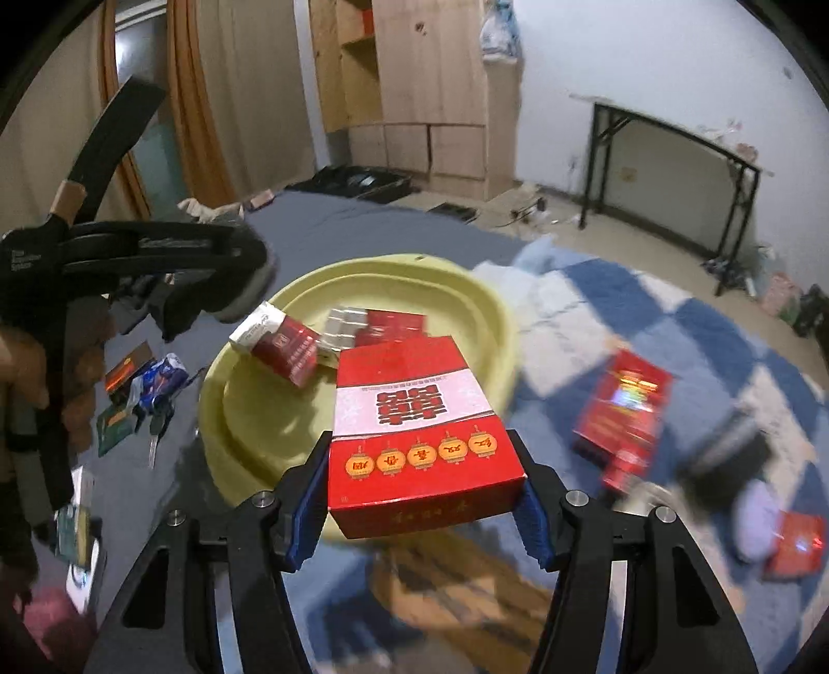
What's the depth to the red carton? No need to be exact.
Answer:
101 mm.
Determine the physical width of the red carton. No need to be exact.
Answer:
57 mm.
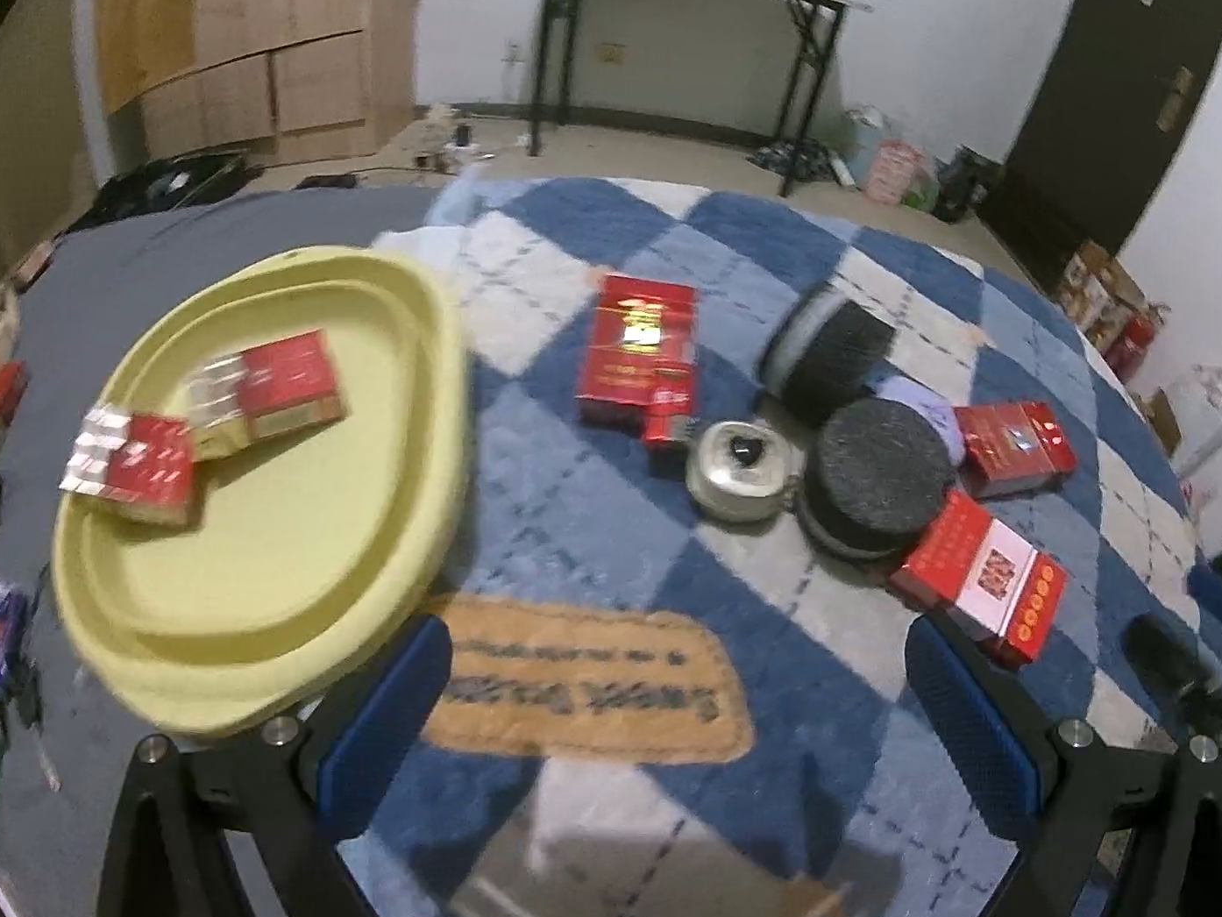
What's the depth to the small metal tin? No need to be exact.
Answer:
245 mm.
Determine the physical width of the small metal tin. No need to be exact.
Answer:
51 mm.
